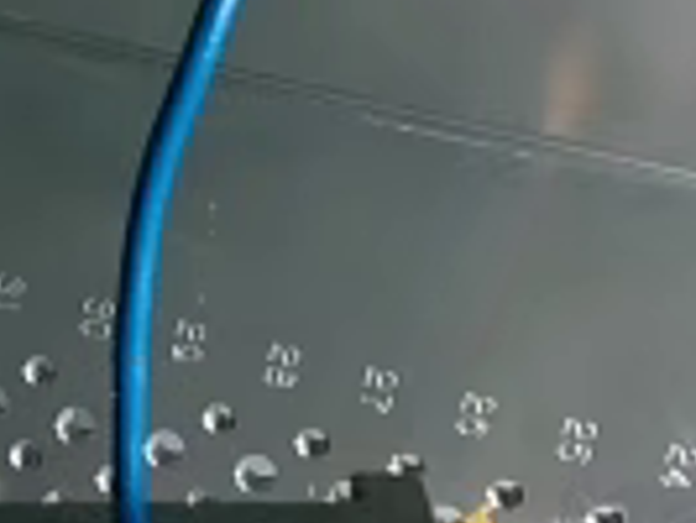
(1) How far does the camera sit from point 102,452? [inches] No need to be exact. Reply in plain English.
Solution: Point 102,452 sits 13 inches from the camera.
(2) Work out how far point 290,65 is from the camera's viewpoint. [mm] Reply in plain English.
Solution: Along the camera's viewing axis, point 290,65 is 307 millimetres out.
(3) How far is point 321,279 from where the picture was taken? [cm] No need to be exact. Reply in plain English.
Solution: Point 321,279 lies at roughly 32 centimetres from the camera.
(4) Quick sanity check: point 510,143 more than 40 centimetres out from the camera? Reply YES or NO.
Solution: NO
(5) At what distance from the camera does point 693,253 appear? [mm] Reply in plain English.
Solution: From the viewpoint of this photo, point 693,253 is 307 millimetres away.
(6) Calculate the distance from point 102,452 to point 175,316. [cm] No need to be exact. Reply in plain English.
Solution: In the real scene, point 102,452 and point 175,316 are separated by 4 centimetres, point to point.
